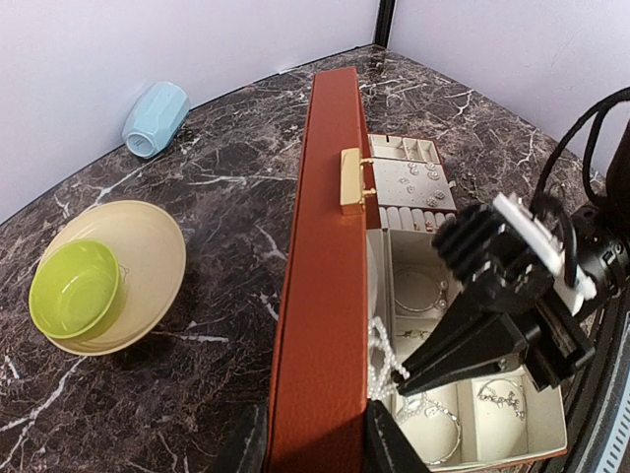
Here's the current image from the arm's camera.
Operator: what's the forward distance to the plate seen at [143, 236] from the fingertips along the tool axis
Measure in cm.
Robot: 27.5 cm
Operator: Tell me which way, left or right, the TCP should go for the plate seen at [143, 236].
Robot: Left
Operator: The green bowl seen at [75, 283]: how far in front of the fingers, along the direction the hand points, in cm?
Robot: 20.3 cm
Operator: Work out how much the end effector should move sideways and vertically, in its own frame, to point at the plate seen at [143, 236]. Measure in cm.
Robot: Left 19.8 cm; down 6.1 cm
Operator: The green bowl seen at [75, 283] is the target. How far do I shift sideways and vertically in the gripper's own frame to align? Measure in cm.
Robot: Left 26.3 cm; down 8.7 cm
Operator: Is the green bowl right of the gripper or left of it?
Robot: Left
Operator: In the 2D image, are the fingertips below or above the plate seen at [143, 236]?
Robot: Below
